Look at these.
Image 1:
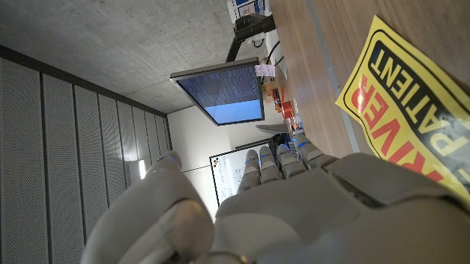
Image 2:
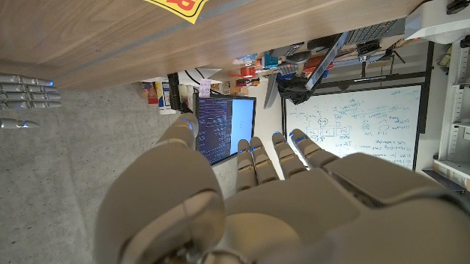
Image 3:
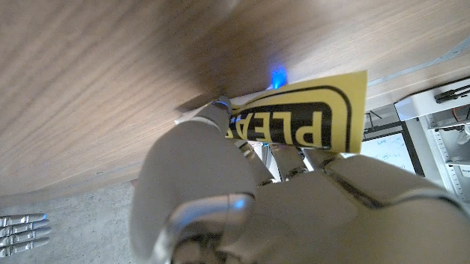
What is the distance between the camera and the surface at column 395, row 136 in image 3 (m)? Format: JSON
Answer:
{"answer_m": 1.55}
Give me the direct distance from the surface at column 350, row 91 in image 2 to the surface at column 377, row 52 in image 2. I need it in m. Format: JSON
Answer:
{"answer_m": 0.89}
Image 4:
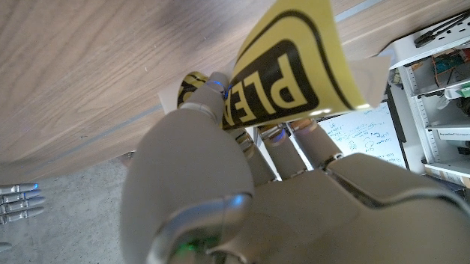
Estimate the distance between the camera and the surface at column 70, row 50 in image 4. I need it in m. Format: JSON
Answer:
{"answer_m": 0.15}
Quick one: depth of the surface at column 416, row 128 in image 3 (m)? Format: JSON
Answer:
{"answer_m": 1.59}
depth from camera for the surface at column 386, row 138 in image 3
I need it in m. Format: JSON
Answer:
{"answer_m": 1.58}
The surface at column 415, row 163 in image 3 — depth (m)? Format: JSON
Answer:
{"answer_m": 1.49}
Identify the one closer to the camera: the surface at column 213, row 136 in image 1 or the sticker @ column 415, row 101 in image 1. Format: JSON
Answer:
{"answer": "sticker @ column 415, row 101 in image 1"}
